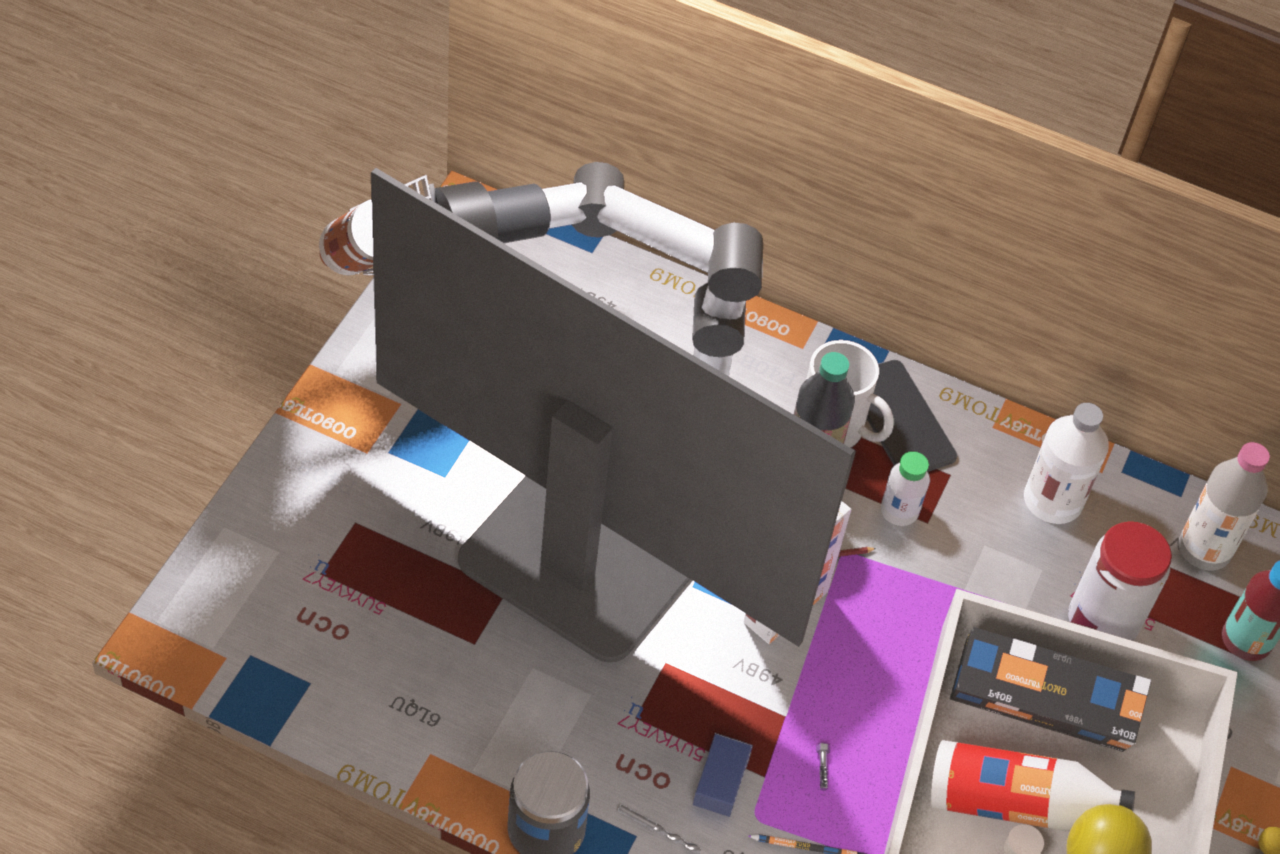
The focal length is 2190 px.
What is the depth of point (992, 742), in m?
2.277
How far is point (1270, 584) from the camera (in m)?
2.283
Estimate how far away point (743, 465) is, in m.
2.045
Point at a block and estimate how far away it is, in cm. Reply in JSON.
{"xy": [722, 775], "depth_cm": 220.2}
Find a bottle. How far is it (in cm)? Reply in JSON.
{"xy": [1018, 786], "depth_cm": 215.6}
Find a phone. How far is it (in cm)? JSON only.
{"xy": [908, 419], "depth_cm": 251.1}
